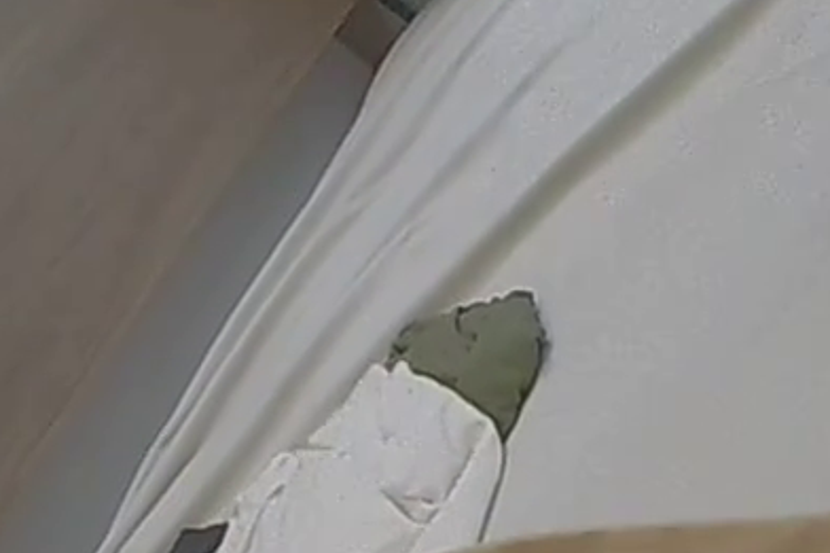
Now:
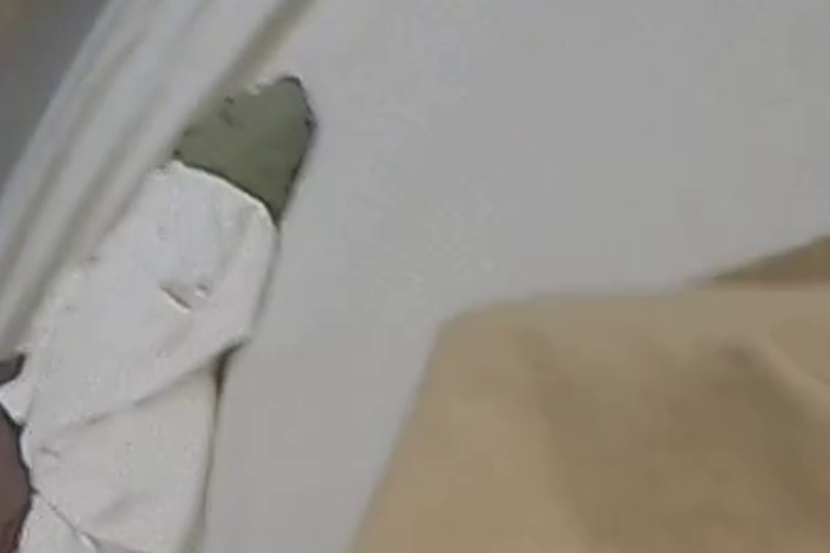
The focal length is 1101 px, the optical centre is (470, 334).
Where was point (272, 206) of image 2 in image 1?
[500, 424]
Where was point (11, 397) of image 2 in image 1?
out of view
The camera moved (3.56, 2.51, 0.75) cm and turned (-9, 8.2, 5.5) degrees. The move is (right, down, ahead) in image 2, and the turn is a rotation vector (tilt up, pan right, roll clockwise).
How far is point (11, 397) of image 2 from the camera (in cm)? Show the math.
Same point in image 1: out of view, so can't triangulate
Depth: about 66.6 cm
